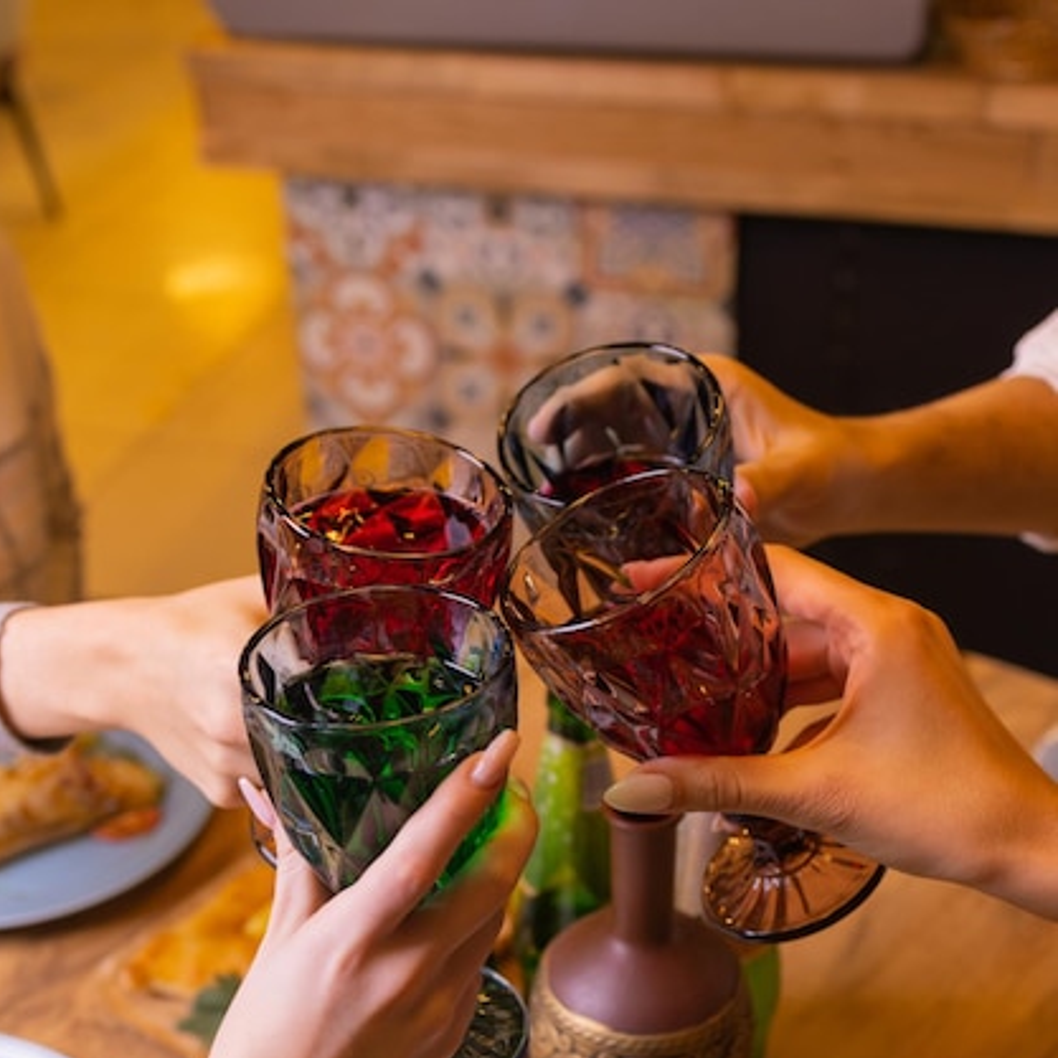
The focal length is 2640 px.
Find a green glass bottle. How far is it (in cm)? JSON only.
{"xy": [564, 838], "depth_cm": 115.1}
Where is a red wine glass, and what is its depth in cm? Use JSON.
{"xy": [681, 671], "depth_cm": 87.9}
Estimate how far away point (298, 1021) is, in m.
0.84
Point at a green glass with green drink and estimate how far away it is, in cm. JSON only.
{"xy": [381, 749], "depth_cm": 80.8}
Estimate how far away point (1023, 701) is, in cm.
135.6
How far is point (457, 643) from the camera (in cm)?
85.5
